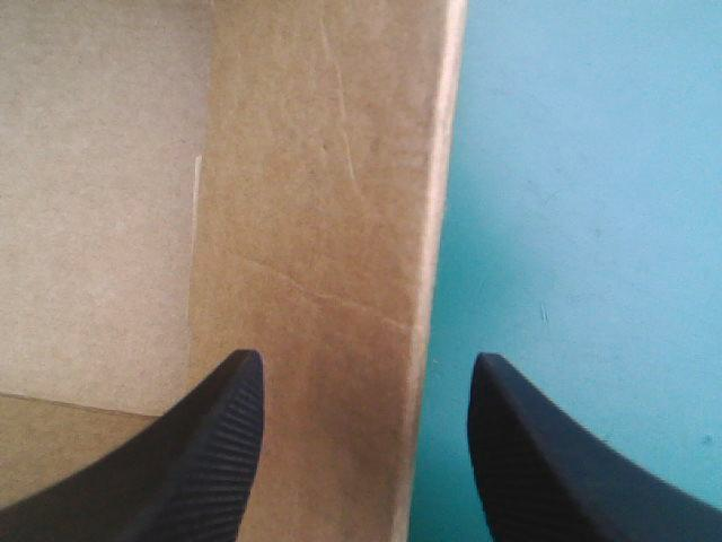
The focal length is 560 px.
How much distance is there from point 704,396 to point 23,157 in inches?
11.20

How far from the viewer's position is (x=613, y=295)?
211 millimetres

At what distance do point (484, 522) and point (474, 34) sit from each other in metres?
0.19

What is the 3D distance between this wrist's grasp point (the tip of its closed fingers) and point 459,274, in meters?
0.10

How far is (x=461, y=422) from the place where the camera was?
0.22 meters

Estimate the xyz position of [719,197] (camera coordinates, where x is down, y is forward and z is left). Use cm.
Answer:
(-1.7, 20.2, -12.9)

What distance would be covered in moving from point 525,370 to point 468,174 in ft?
0.26

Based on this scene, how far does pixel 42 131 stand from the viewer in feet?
0.76

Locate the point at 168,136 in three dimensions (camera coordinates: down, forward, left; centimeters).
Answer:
(-4.4, 22.6, 7.7)

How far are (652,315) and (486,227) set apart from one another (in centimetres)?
6.9

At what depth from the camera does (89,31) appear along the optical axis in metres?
0.23

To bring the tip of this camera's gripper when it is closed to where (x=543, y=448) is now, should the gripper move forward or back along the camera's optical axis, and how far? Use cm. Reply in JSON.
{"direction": "back", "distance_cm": 4.0}

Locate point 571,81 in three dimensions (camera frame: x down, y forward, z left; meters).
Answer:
(-0.060, 0.205, -0.077)

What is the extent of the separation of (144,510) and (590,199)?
0.19 m

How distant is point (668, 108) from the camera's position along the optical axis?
0.20m

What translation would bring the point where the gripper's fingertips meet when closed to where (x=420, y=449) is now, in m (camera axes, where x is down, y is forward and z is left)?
(0.051, 0.106, -0.023)

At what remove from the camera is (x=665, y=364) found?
210 mm

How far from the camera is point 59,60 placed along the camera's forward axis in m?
0.23

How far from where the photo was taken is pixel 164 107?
0.736 feet

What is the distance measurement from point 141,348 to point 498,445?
18.0 centimetres

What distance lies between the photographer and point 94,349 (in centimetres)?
24.0

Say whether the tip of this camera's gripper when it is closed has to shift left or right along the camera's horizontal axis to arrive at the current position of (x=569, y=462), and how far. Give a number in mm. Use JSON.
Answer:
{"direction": "right", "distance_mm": 28}
